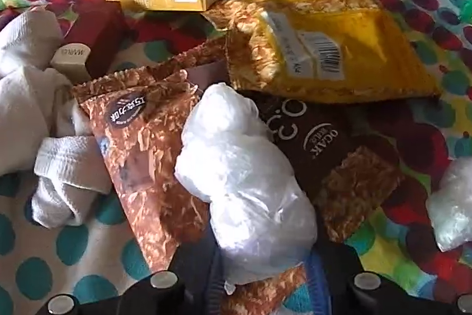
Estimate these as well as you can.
Q1. open gripper how much for the crumpled white plastic bag?
(a) 1.6 centimetres (b) 3.0 centimetres
A1. b

Q2. Which is closest to the camera between the crumpled white plastic bag and the yellow packet?
(a) the yellow packet (b) the crumpled white plastic bag
A2. b

Q3. Checking: how far is the yellow packet at (338, 49) from the crumpled white plastic bag at (242, 179)?
(a) 9.9 centimetres (b) 14.6 centimetres
A3. a

